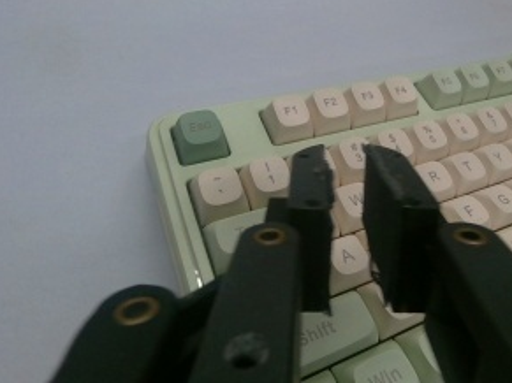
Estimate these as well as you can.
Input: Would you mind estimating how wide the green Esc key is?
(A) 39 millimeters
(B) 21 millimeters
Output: B
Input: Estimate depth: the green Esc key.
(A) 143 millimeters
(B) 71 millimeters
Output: A
